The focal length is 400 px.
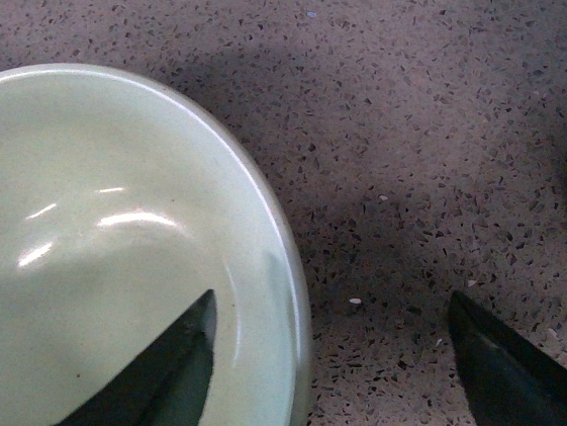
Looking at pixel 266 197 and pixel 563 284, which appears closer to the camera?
pixel 266 197

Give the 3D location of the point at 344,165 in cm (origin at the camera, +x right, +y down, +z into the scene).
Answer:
(2.1, -1.6, 13.9)

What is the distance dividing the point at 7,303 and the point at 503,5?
202mm

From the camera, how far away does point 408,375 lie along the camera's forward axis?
123 millimetres

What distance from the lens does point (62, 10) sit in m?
0.177

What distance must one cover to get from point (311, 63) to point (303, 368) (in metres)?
0.111

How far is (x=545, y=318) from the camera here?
0.390 feet

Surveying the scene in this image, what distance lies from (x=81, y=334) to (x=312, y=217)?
0.303 feet

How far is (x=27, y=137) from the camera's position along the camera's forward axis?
119 millimetres

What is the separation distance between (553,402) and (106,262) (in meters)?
0.136

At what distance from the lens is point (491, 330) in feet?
0.270

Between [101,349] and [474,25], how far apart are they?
0.174 m

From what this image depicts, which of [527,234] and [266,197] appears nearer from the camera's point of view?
[266,197]

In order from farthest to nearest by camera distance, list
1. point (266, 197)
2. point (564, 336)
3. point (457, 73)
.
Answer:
1. point (457, 73)
2. point (564, 336)
3. point (266, 197)

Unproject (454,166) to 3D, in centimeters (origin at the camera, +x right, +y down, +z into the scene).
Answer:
(5.7, -1.5, 13.2)

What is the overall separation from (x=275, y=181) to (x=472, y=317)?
0.079m

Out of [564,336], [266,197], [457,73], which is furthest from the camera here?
[457,73]

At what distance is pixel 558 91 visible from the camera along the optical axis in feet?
0.424

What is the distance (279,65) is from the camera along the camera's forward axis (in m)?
0.151

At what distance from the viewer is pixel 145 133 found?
0.378 feet

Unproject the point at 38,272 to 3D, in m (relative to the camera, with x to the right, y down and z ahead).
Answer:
(-0.086, 0.021, 0.143)

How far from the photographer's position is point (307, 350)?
8.2cm

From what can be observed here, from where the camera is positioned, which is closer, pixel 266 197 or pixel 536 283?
pixel 266 197
